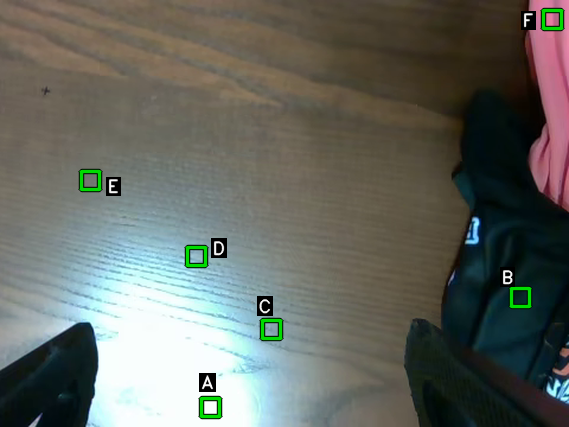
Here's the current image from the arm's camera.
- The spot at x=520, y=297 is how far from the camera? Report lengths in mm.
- Around 240 millimeters.
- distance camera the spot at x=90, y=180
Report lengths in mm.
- 254 millimeters, roughly.
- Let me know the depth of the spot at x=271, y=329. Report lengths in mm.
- It's about 272 millimeters away.
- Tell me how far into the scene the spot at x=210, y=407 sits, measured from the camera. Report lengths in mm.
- Close to 275 millimeters.
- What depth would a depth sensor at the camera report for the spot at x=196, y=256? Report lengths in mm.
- Roughly 264 millimeters.
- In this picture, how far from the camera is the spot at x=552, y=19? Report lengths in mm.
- It's 248 millimeters away.
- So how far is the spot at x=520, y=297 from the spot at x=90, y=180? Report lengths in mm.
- My estimate is 282 millimeters.
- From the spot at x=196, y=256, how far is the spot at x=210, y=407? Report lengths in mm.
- I get 111 millimeters.
